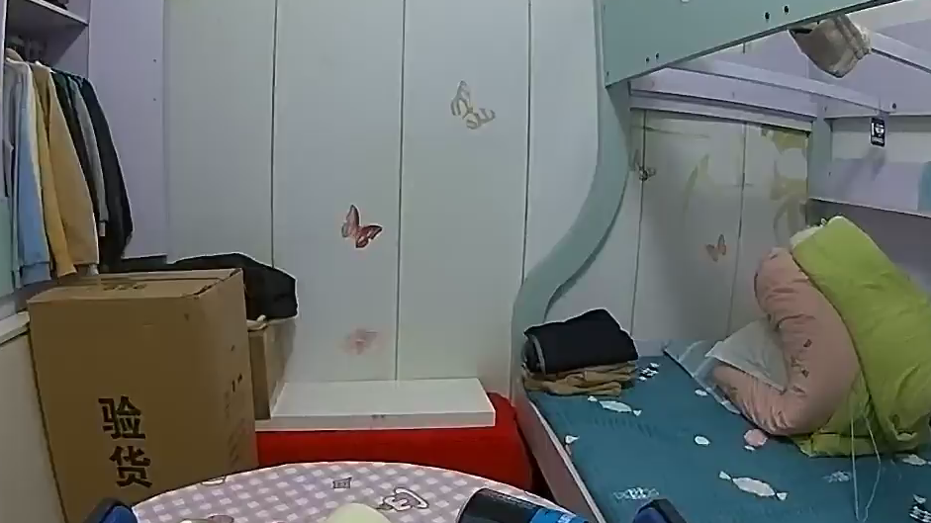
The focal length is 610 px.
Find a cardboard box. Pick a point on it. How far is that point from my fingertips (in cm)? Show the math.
Where the fingertips would meet: pixel (385, 501), depth ≈ 12.9 cm
Cardboard box: pixel (269, 339), depth ≈ 172.1 cm
Forward = object depth - fingertip depth = 172.1 - 12.9 = 159.2 cm
Right of the fingertips ≈ -31.7 cm
Down from the fingertips ≈ -1.9 cm
Total distance = √(forward² + right² + down²) = √(159.2² + (-31.7)² + (-1.9)²) = 162.3 cm
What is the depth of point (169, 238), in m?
1.863
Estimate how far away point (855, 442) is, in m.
1.150
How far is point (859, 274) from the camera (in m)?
1.246
